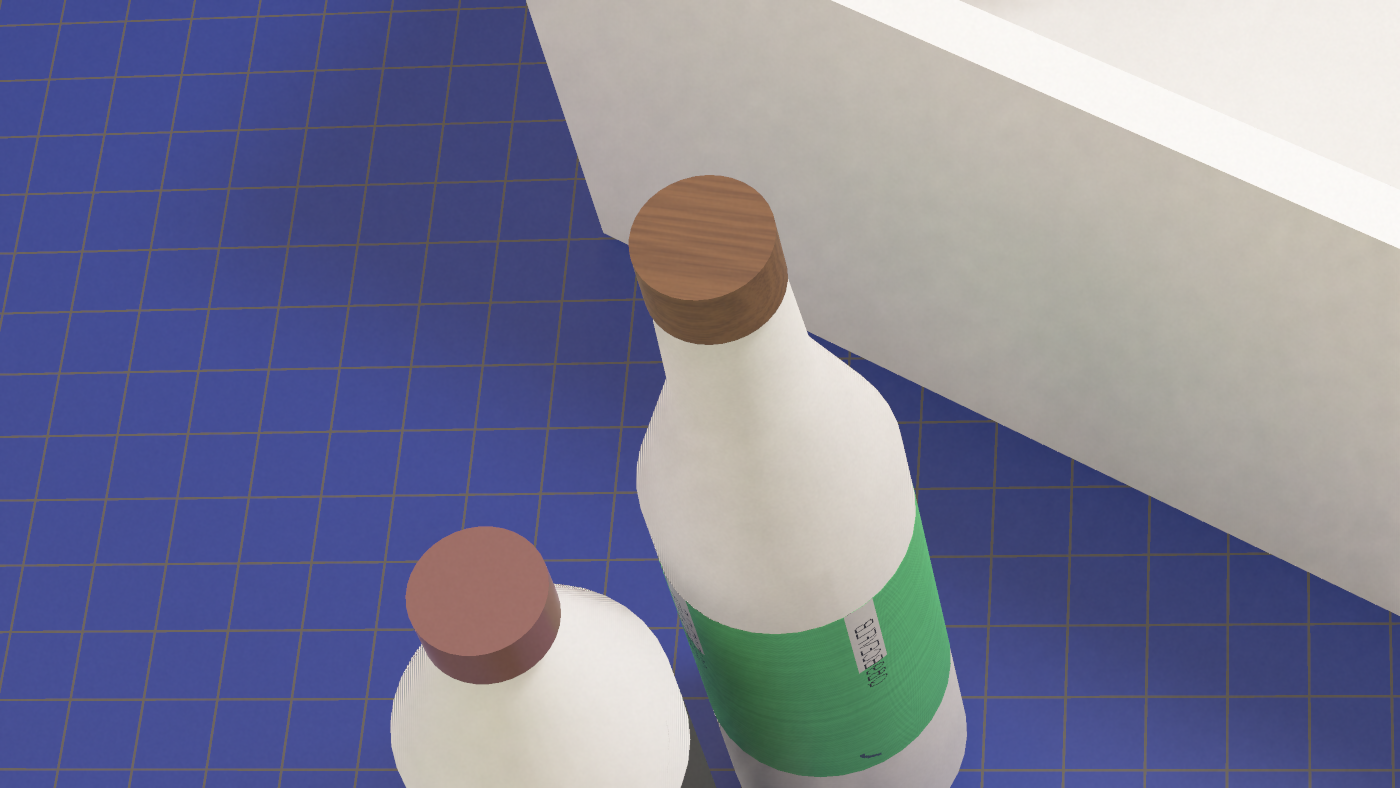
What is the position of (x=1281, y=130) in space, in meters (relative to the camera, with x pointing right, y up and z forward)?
(0.158, 0.071, 1.016)

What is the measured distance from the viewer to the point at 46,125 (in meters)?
1.090

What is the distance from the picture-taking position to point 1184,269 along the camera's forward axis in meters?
0.859

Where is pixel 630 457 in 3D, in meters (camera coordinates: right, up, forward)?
(-0.019, -0.017, 1.000)

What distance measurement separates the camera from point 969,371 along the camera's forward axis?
3.188 ft

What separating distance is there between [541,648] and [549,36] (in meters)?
0.236

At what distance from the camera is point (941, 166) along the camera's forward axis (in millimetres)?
888

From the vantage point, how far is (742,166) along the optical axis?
3.123 ft

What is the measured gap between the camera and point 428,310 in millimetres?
1035

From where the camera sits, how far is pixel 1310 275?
2.714ft

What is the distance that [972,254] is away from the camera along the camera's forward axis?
916mm

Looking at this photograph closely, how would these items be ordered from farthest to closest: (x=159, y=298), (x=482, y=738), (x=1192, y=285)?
(x=159, y=298), (x=1192, y=285), (x=482, y=738)

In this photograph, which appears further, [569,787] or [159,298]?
[159,298]

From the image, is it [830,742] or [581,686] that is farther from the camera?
[830,742]

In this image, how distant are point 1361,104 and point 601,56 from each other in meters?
0.215

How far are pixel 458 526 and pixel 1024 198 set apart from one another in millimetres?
202

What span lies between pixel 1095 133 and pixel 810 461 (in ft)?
0.337

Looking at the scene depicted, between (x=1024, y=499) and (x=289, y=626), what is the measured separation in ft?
0.644

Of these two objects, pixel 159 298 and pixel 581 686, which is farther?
pixel 159 298

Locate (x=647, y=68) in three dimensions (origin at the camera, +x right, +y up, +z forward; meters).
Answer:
(-0.013, 0.081, 0.938)

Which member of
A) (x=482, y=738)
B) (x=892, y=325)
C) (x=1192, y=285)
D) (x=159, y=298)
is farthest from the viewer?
(x=159, y=298)

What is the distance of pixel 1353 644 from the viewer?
938 millimetres

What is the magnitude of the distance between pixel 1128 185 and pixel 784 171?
12.3 centimetres
